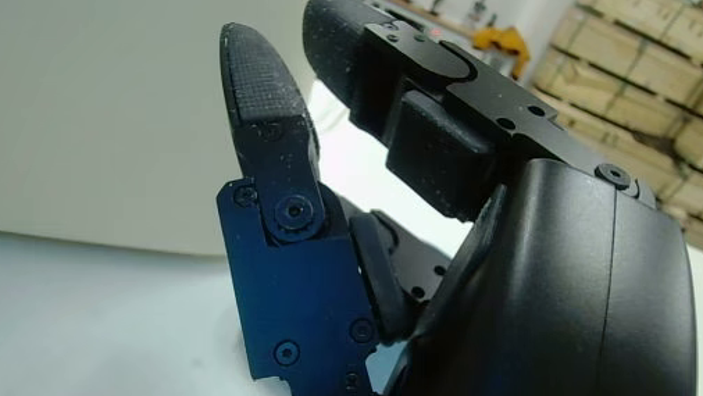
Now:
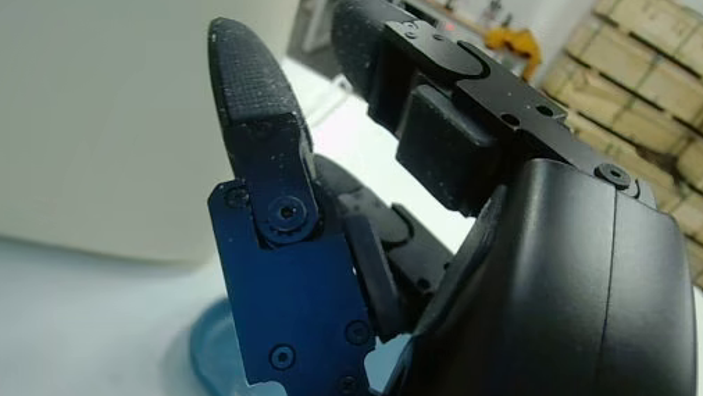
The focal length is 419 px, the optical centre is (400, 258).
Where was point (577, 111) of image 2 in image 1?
[569, 103]
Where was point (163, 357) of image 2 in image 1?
[230, 347]
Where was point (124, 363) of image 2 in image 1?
[196, 354]
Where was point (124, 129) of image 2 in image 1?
[181, 130]
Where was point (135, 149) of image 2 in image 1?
[191, 148]
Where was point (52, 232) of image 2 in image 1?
[112, 237]
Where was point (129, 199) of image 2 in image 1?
[185, 199]
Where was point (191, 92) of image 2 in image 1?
hidden
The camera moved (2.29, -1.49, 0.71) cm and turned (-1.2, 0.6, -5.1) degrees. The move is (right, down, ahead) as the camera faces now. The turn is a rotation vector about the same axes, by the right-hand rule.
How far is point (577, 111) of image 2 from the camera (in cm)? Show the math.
Same point in image 1: (569, 103)
Lens distortion: small
Without the rotation = (569, 103) rotated by (1.2, -0.6, 5.1) degrees = (579, 109)
Shift in x = 579 - 577 = 2 px, too small to triangulate
Depth ≈ 278.9 cm
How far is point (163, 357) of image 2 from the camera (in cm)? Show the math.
Same point in image 1: (230, 347)
Lens distortion: small
Without the rotation = (230, 347) rotated by (1.2, -0.6, 5.1) degrees = (219, 323)
Shift in x = 219 - 163 = 56 px
Pixels from centre = 219 - 400 = -181 px
Depth = (focal length × move right - pixels from centre × move ahead) / shift = (419 × 2.29 - (-181) × 0.71) / 56 = (959.51 - (-128.51)) / 56 = 1088.02 / 56 = 19.4 cm
